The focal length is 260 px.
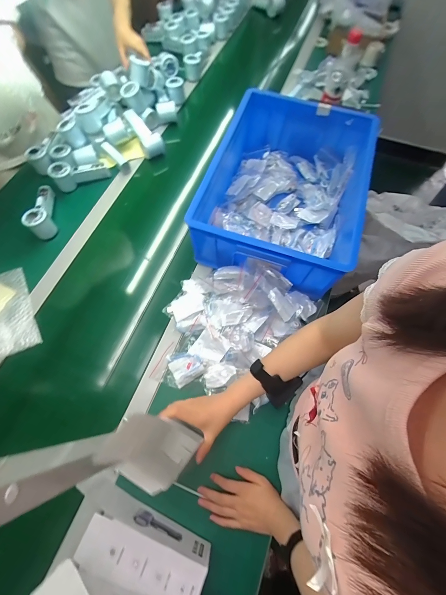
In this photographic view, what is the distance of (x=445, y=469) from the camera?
0.139 metres

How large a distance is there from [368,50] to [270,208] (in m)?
0.880

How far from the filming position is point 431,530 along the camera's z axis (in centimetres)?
12.2

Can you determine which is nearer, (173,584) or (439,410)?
(439,410)

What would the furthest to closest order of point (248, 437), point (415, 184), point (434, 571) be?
point (415, 184) > point (248, 437) > point (434, 571)

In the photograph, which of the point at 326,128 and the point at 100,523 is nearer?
the point at 100,523

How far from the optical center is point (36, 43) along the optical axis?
95.4 cm

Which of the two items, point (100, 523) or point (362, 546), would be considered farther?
point (100, 523)

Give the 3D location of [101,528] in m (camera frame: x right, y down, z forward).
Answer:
(-0.189, 0.359, 0.404)

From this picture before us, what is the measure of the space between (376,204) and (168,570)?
114.4 centimetres

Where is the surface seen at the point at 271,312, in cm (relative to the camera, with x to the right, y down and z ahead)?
(10.8, 3.2, 57.1)

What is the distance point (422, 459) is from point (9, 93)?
773 millimetres

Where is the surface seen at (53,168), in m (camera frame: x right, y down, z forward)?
(-0.469, -0.356, 0.719)

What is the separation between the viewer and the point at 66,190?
0.745 metres

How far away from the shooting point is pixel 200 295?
0.615m

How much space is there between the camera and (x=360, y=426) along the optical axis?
0.651 ft

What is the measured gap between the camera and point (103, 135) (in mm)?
751

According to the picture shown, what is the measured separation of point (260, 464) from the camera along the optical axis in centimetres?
50.3

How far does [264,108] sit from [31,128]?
2.415ft

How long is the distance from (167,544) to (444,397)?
46.4cm

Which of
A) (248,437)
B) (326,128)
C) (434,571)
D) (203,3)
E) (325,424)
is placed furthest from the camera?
(203,3)

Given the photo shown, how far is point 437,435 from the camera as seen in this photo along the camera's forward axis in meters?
0.148

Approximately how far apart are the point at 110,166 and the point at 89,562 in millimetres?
906
